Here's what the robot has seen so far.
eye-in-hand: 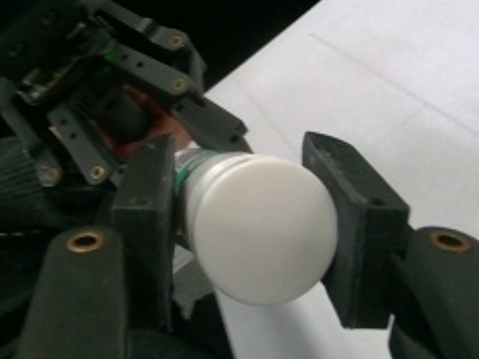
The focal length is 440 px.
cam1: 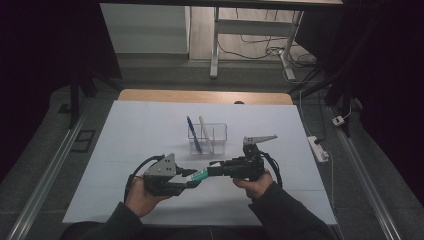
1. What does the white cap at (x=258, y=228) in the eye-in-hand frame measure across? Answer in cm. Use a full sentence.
The white cap at (x=258, y=228) in the eye-in-hand frame is approximately 2.9cm in width.
